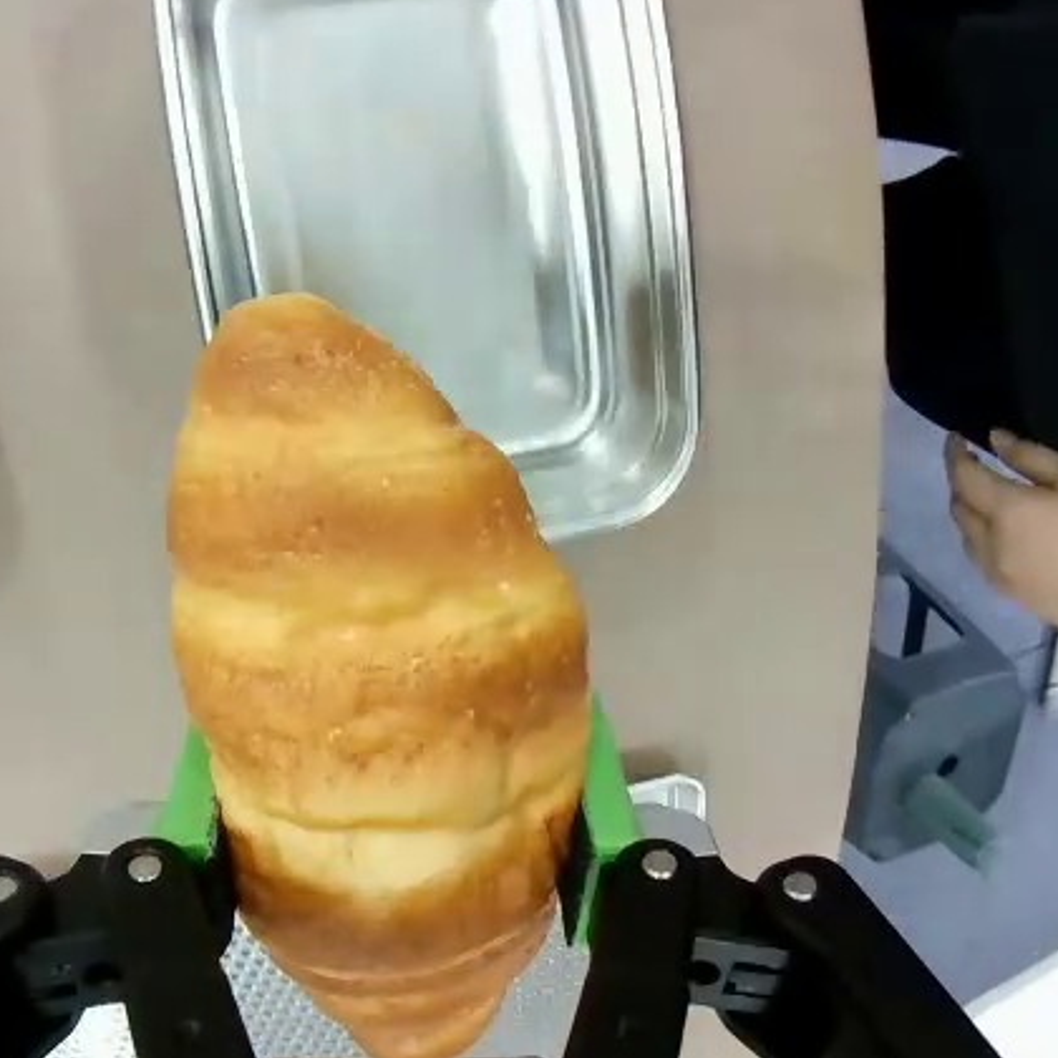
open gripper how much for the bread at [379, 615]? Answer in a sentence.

I'd put it at 50 mm.

